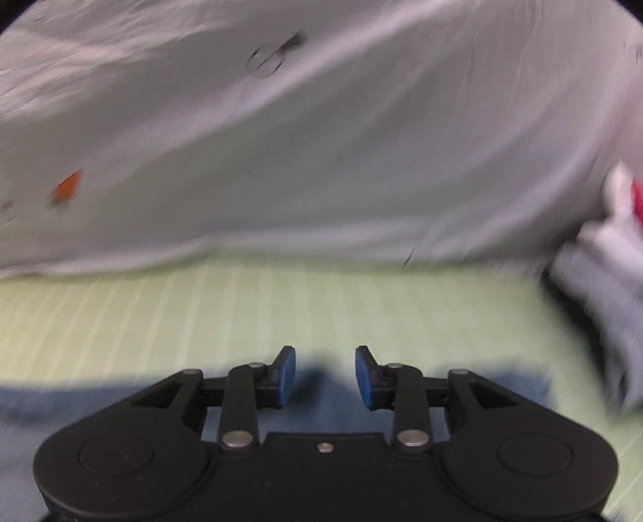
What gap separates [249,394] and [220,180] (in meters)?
0.271

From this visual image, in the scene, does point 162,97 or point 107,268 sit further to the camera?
point 107,268

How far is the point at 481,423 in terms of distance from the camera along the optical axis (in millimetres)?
56

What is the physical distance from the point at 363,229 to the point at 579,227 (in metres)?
0.354

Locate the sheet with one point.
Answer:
[281, 305]

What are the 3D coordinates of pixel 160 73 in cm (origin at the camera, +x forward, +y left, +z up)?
(19.9, 15.8, 19.7)

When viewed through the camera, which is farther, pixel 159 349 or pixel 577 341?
pixel 577 341

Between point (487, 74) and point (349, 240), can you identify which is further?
point (349, 240)

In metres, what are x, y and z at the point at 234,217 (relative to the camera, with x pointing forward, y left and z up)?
(0.324, 0.105, 0.072)

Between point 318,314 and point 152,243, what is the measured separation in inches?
8.77

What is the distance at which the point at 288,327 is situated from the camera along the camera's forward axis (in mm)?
273

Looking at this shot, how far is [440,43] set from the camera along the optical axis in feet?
0.677

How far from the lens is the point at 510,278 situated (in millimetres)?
374

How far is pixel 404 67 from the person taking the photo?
227 mm

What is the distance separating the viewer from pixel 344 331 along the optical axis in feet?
0.905

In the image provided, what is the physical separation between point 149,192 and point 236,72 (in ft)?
0.531

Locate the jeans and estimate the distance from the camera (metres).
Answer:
(330,406), 0.203 metres

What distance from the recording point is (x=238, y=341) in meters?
0.253

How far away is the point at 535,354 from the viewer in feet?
0.872
